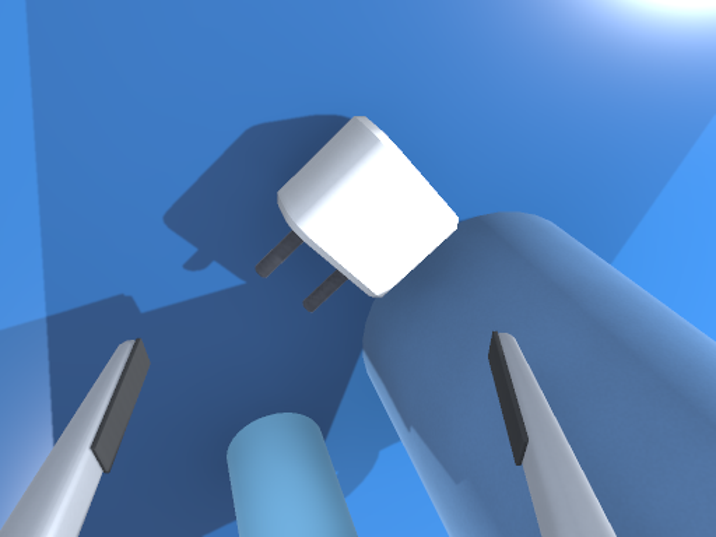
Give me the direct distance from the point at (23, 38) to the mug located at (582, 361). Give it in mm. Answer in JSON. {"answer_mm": 139}
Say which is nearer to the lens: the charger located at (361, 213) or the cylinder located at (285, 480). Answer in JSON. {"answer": "charger"}
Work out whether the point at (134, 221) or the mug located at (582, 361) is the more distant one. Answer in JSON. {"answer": "point at (134, 221)"}
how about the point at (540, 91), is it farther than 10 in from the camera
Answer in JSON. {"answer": false}
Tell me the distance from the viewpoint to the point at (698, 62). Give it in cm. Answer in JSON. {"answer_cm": 17.5}
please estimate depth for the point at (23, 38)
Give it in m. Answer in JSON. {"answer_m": 0.116}
